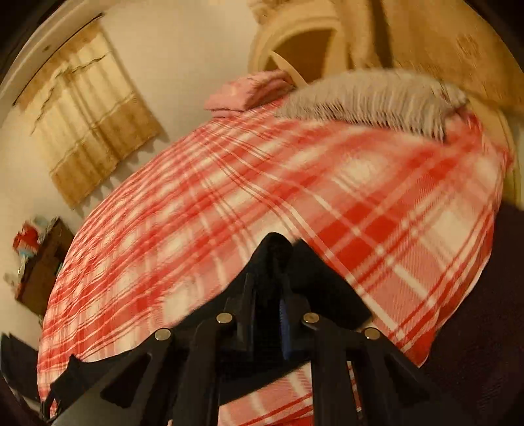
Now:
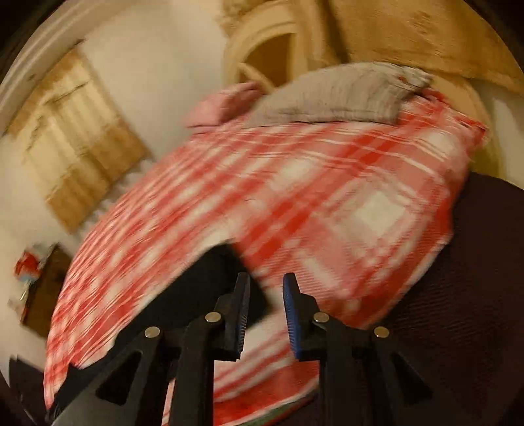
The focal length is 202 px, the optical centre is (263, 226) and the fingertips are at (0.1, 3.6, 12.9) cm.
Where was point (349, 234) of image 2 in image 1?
[431, 248]
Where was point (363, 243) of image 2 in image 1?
[444, 258]
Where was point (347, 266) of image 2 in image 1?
[436, 279]
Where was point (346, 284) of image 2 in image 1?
[434, 294]
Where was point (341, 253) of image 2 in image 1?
[429, 266]
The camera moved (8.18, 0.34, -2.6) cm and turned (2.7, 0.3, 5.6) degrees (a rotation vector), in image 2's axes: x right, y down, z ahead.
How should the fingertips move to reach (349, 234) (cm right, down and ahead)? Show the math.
In image 1: (431, 248)
Lens distortion: too large to triangulate
Depth by eye ≈ 17.3 cm
Right of the camera ≈ 7.9 cm
Down from the camera ≈ 0.8 cm
From the fingertips = (right, down, depth) − fingertips = (7.9, 0.8, 17.3) − (0.1, 3.6, 12.9) = (7.8, -2.8, 4.4) cm
Is that point where the fingertips would close? no
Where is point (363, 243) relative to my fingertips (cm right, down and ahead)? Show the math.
In image 1: (444, 258)
Lens distortion: too large to triangulate
Depth by eye ≈ 15.7 cm
Right of the camera ≈ 8.5 cm
Down from the camera ≈ 1.5 cm
From the fingertips = (right, down, depth) − fingertips = (8.5, 1.5, 15.7) − (0.1, 3.6, 12.9) = (8.4, -2.1, 2.8) cm
Is that point where the fingertips would close? no
